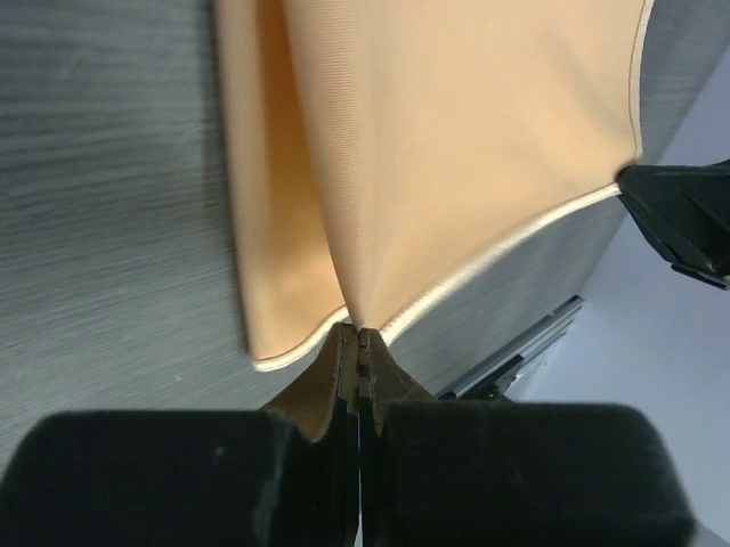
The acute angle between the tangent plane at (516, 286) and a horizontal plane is 0 degrees.
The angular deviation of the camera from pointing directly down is 58 degrees.
